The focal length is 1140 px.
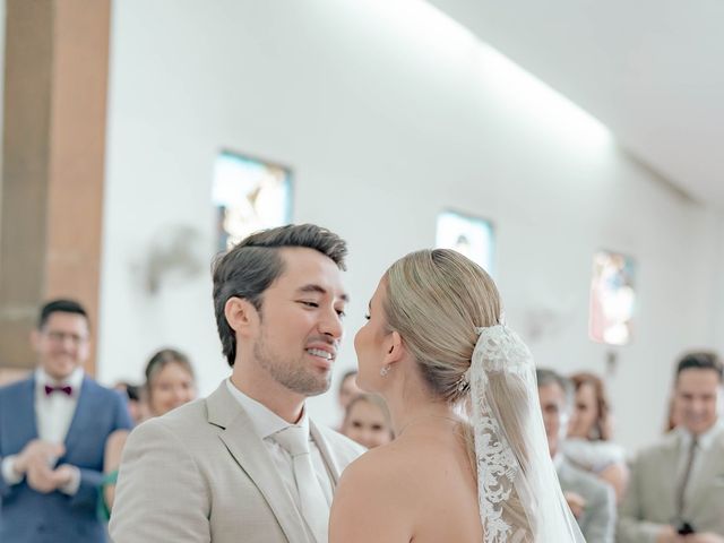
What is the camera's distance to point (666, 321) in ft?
62.6

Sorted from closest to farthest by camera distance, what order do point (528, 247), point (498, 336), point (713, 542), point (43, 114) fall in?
point (498, 336)
point (713, 542)
point (43, 114)
point (528, 247)

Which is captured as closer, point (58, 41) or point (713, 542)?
point (713, 542)

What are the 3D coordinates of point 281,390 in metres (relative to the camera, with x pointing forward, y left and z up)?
(2.51, 0.18, -0.26)

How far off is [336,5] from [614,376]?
8.52 meters

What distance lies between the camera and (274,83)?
959 centimetres

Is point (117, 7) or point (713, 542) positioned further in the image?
point (117, 7)

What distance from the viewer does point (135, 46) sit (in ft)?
26.7

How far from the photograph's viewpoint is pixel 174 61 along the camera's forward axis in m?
8.54

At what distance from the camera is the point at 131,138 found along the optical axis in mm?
8172

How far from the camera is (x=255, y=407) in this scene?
249 cm

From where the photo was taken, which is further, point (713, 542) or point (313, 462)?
point (713, 542)

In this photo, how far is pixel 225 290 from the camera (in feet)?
8.55

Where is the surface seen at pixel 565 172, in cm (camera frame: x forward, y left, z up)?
(1518, -271, 132)

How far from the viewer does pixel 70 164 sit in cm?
768

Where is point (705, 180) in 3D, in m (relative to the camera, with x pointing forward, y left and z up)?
(18.09, -5.47, 1.45)

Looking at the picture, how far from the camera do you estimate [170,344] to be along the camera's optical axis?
27.8ft

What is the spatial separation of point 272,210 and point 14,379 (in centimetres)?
298

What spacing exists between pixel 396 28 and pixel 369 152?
133 cm

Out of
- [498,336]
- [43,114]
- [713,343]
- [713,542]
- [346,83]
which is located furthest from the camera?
[713,343]

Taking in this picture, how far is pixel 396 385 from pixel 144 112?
644cm

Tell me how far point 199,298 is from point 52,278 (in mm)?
1474

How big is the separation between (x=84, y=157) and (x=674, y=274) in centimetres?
1362
